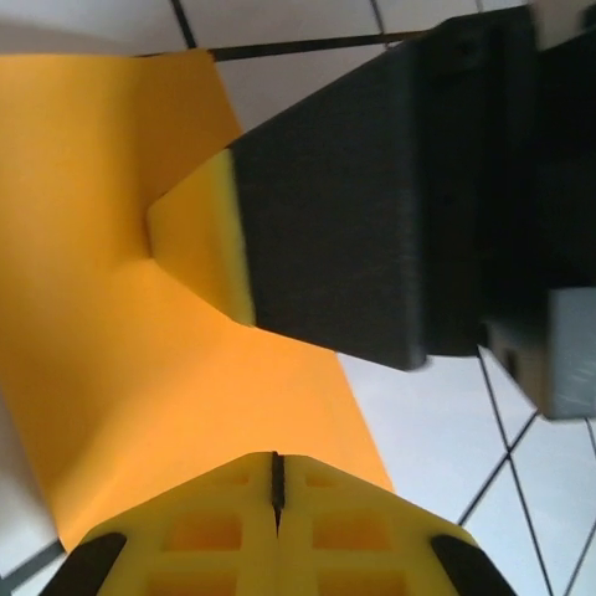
How much approach distance remains between the fingertips and the thin orange-yellow paper sheet at (137, 390)?
A. 16 mm B. 30 mm
B.
Could you tell me how far to the left or right the thin orange-yellow paper sheet at (137, 390) is from the fingers?
A. left: 35 mm B. right: 35 mm
A.
